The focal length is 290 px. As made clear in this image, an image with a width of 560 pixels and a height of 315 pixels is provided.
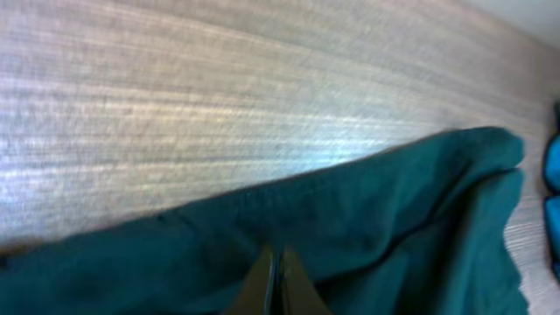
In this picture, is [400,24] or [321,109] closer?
[321,109]

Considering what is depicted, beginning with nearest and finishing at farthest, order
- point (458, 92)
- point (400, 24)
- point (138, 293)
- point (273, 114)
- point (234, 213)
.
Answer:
point (138, 293), point (234, 213), point (273, 114), point (400, 24), point (458, 92)

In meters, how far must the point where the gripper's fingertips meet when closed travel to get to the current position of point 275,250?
0.04

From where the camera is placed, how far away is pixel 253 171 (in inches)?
5.62

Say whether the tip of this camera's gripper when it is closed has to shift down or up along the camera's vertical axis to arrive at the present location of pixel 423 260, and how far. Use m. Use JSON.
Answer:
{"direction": "down", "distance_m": 0.033}

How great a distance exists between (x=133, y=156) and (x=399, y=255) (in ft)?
0.53

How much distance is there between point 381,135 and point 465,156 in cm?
8.4

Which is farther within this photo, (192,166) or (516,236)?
(516,236)

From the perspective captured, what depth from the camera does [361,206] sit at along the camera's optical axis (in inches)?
6.67

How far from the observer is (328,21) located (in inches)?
7.45

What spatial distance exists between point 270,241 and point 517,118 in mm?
347

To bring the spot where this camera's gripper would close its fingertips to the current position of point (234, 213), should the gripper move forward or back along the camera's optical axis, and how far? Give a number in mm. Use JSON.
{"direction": "forward", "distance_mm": 37}

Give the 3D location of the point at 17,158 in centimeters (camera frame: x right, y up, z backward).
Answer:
(-9.2, 0.0, -9.8)

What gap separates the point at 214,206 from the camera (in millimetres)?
129

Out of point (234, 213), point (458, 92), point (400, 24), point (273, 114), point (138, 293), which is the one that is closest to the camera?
point (138, 293)

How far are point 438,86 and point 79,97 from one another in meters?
0.26

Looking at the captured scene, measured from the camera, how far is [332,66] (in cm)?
18.4

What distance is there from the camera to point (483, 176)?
0.23 m

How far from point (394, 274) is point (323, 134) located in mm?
96

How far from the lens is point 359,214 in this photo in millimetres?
167

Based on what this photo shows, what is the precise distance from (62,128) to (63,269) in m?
0.05

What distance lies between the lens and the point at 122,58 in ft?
0.40

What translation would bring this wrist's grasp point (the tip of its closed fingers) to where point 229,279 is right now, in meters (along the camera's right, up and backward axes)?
(-0.022, -0.020, -0.030)

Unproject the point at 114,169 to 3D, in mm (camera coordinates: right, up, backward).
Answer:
(-66, -4, -112)

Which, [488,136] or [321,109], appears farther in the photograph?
[488,136]

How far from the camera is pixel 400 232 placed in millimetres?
185

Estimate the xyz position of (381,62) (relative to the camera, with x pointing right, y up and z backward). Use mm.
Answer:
(75, 71, -211)
